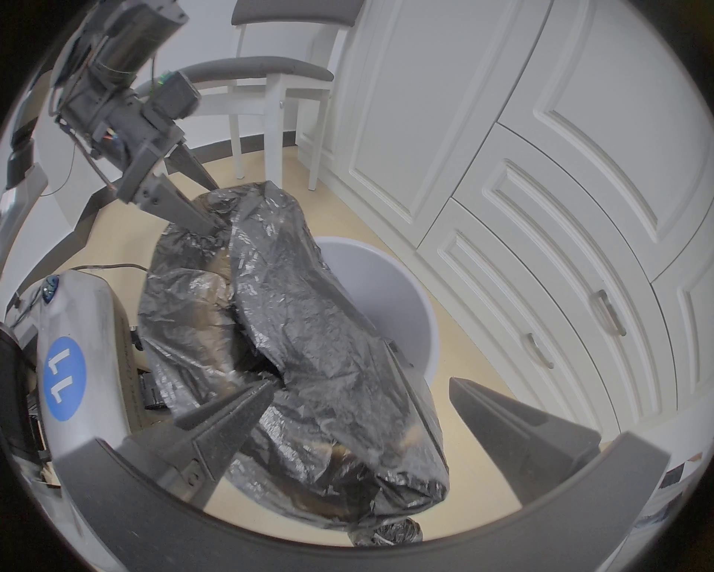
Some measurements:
1. Give me the depth of the point at (506, 152). (in millimeters) Number only.
247
2. Find how much deeper the point at (382, 178) is than the point at (278, 124) in this image. (in millimeters) Number only.
262
3. Which sits further from the lens, the point at (472, 138) or the point at (241, 174)?
point at (241, 174)
4. How far is the point at (402, 130) from where the picture was taken, in millimeters? Number only.
387
5. How far is the point at (411, 181) from me, looking through this camera, in millimeters? Number only.
441
6. Taking depth into account, what's the distance between the point at (506, 152) and the point at (241, 174), in millimeters? Number only.
900
